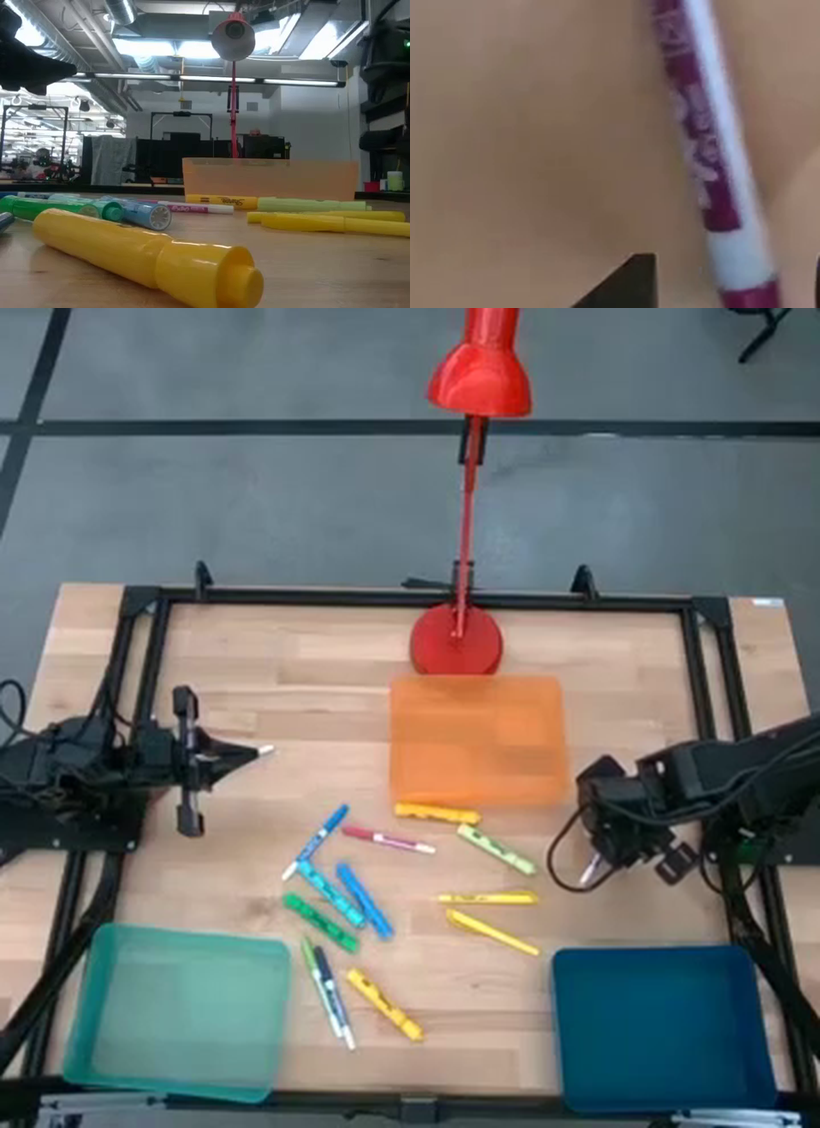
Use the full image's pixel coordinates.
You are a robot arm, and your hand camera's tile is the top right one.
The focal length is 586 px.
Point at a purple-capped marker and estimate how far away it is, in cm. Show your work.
Location: (701, 189)
Edges: (692, 179), (749, 164)
Size in pixels = √((749 − 692)² + (179 − 164)²) = 59 px
True size ≈ 1.1 cm
Distance = focal length × true size ÷ size in pixels = 586 × 1.1 ÷ 59 = 10.9 cm
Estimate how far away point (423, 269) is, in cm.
11.6
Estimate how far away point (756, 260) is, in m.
0.11
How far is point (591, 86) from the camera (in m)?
0.11
